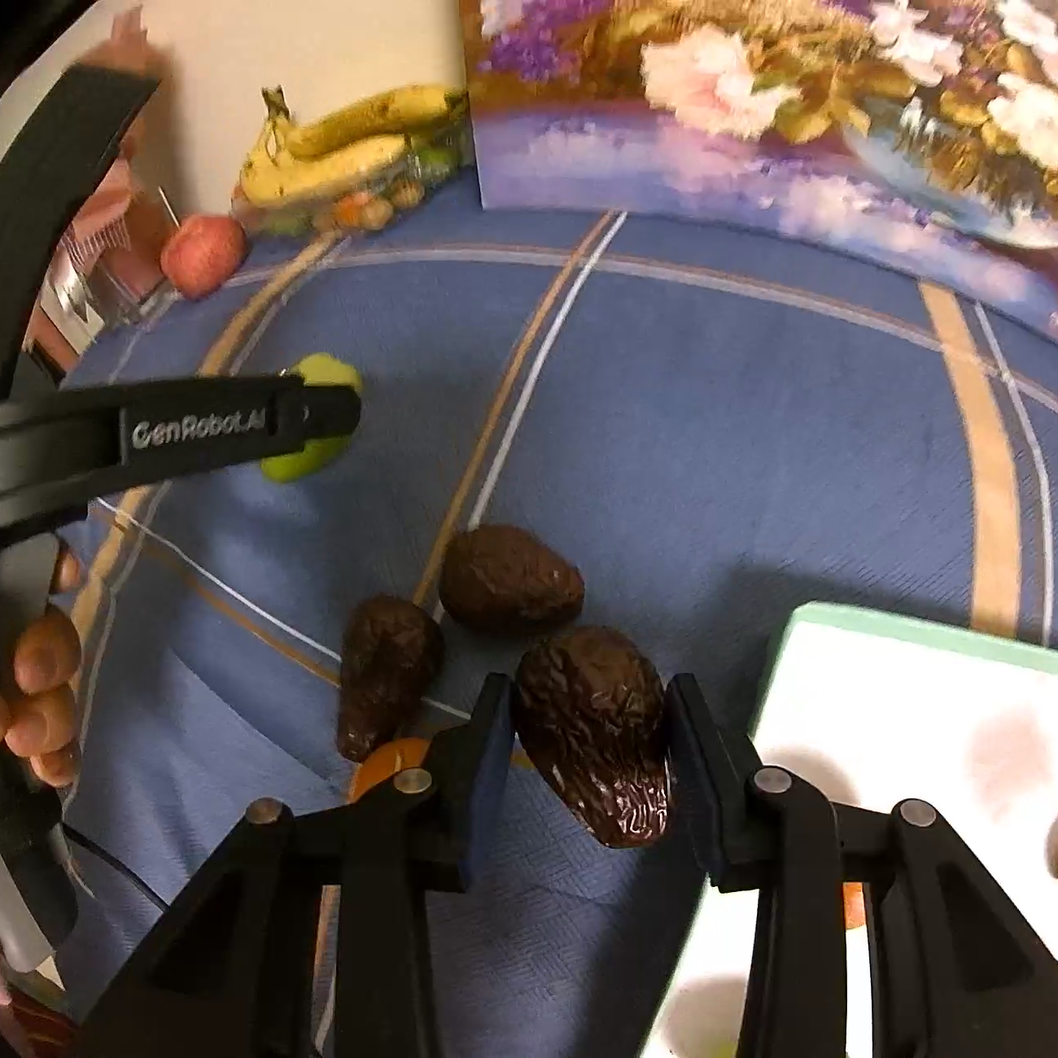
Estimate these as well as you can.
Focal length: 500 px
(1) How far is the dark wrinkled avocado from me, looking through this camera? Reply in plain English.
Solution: The dark wrinkled avocado sits about 10.4 cm away.
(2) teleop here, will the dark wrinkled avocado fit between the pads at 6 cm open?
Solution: yes
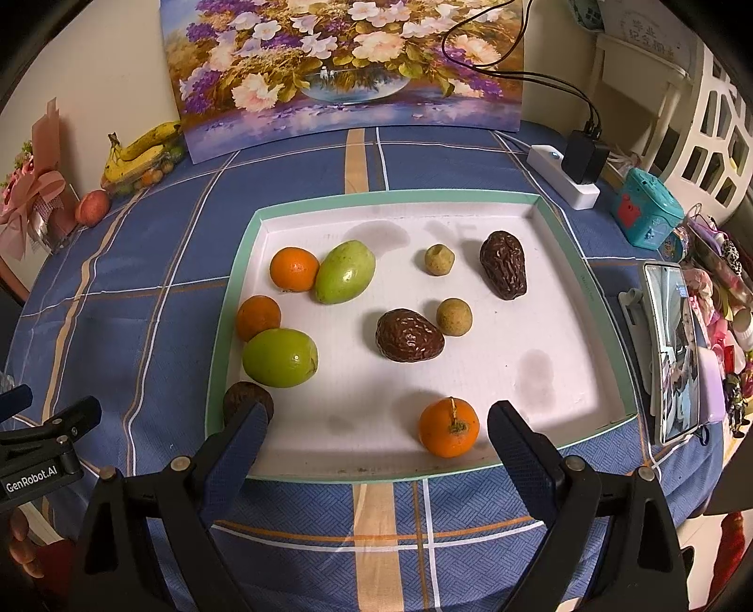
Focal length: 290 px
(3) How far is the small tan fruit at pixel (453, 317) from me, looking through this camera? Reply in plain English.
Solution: The small tan fruit at pixel (453, 317) sits about 18.6 cm away.
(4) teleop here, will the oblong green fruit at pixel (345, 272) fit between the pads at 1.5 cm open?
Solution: no
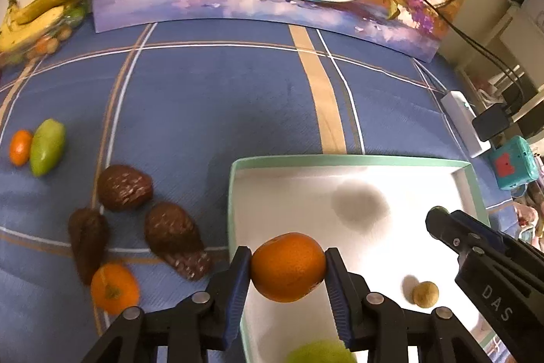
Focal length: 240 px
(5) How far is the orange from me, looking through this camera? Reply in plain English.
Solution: The orange sits about 10.0 cm away.
